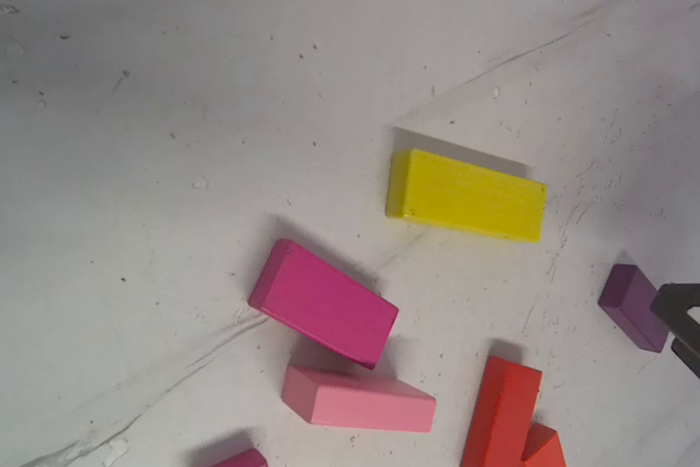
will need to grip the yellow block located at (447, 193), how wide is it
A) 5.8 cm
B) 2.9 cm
B) 2.9 cm
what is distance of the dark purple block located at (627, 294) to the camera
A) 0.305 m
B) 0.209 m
A) 0.305 m
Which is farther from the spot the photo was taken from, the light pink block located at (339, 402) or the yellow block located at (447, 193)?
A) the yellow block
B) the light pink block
A) the yellow block
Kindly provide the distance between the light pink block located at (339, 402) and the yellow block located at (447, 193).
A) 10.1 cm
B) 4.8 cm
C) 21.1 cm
A) 10.1 cm
